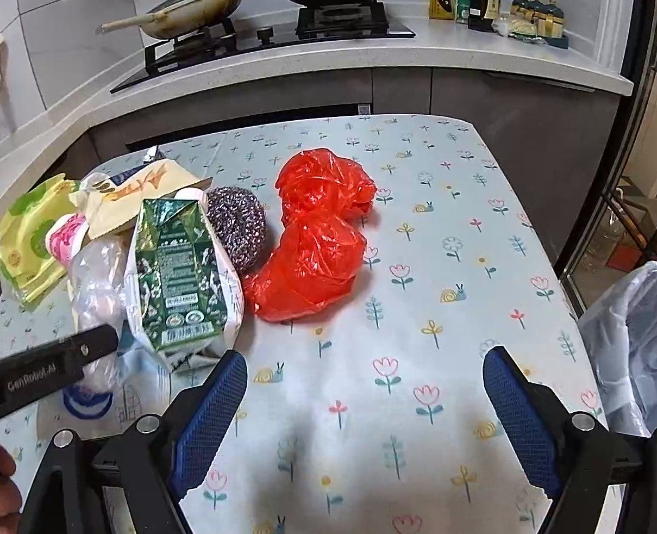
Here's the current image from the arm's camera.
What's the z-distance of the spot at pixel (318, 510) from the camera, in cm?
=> 14.6 centimetres.
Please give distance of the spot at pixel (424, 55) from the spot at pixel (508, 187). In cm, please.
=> 39.0 centimetres.
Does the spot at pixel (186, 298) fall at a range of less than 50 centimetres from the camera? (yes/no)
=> Yes.
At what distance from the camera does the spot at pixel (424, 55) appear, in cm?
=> 52.6 centimetres.
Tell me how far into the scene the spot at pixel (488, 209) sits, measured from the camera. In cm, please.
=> 28.2 centimetres.
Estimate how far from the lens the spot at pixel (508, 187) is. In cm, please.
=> 30.3 centimetres.
